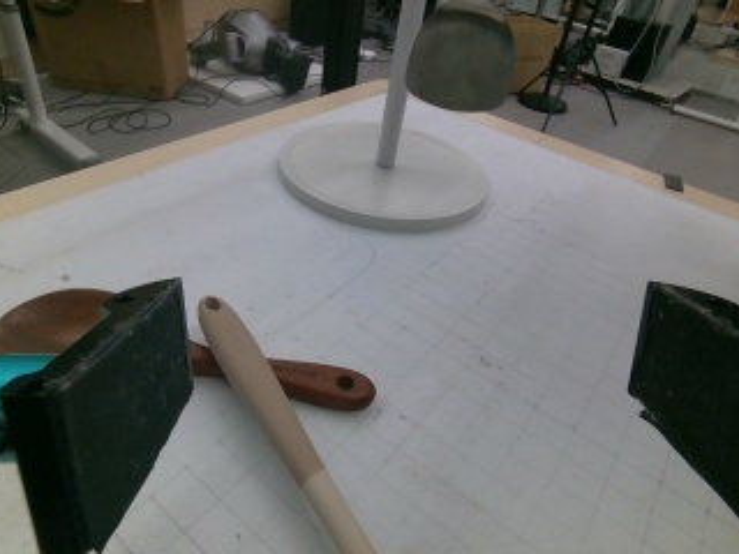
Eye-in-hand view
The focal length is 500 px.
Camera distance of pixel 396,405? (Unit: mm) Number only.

286

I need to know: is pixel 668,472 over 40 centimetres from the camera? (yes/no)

no

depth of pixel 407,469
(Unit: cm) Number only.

25.5

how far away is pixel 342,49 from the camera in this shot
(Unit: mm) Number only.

1547

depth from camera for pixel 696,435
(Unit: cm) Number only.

7.8

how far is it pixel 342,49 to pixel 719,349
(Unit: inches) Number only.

64.7

